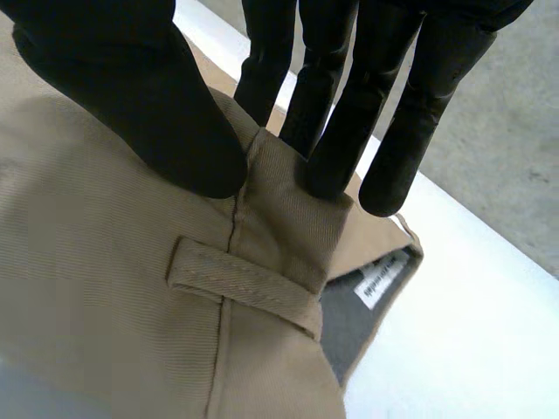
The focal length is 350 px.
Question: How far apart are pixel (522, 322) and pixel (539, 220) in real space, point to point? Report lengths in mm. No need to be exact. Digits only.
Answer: 283

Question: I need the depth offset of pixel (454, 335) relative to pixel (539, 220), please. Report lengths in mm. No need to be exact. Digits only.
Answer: -287

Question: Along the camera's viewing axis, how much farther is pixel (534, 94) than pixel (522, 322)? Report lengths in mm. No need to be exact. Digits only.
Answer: 155

